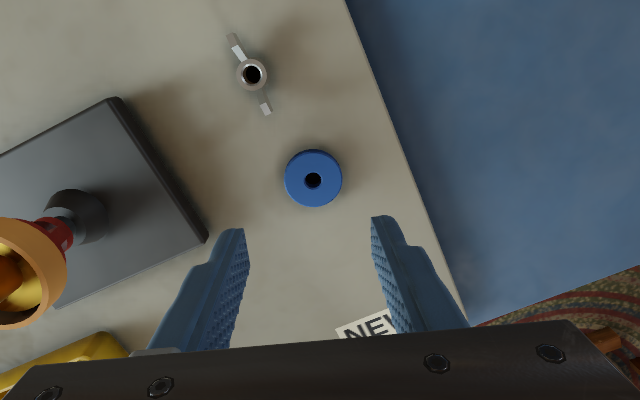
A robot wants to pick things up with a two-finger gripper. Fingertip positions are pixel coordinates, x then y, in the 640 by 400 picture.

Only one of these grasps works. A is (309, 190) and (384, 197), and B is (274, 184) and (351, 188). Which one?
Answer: B

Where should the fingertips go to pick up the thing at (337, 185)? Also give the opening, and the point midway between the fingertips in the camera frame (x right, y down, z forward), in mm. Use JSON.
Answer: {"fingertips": [[269, 177], [357, 174]], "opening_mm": 61, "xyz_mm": [-4, -16, 253]}

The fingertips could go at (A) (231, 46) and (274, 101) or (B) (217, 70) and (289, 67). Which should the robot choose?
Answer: B

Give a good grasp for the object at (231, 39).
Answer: [[220, 78], [286, 70]]

